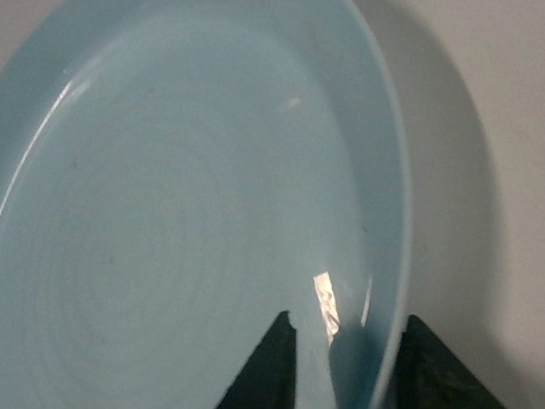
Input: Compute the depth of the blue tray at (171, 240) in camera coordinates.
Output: roughly 14.4cm
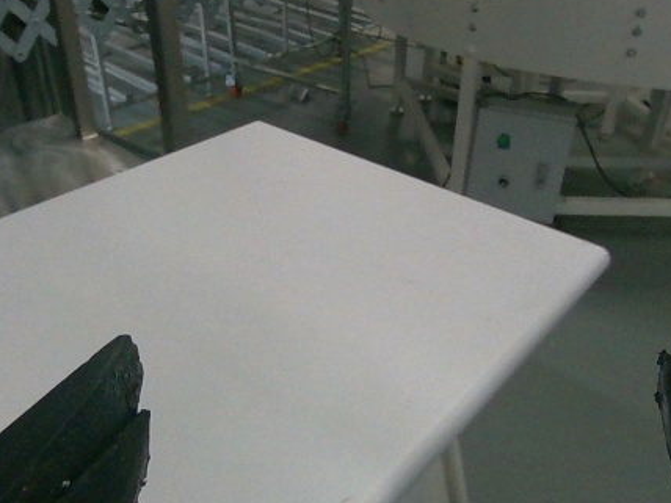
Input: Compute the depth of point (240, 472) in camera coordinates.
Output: roughly 38.6cm
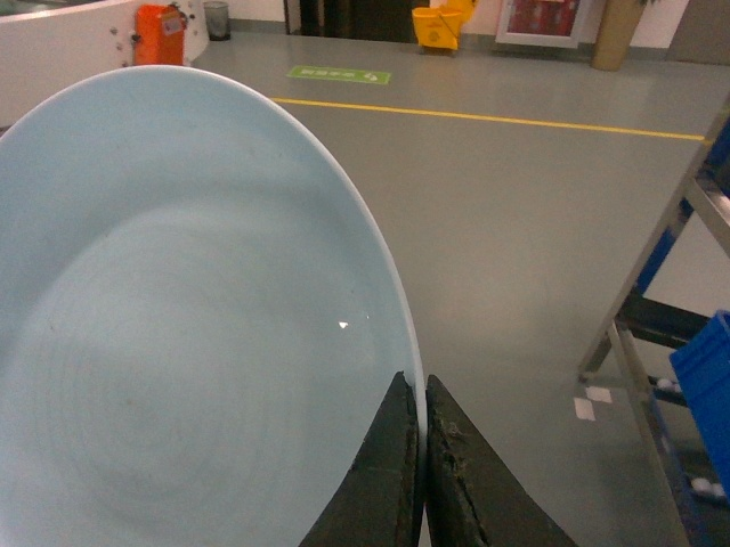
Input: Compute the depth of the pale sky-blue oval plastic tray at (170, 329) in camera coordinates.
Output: roughly 13.2cm
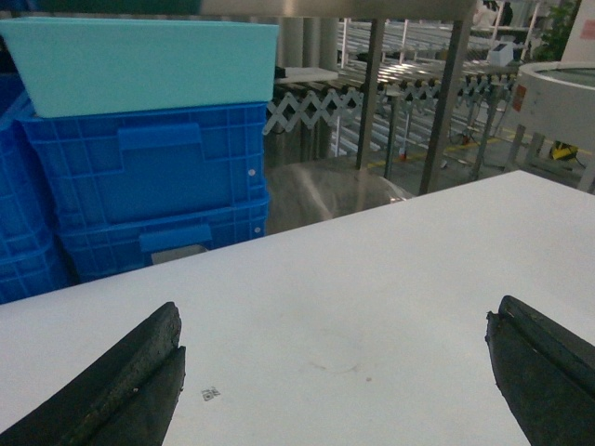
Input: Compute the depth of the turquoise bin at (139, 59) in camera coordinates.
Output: roughly 45.4cm
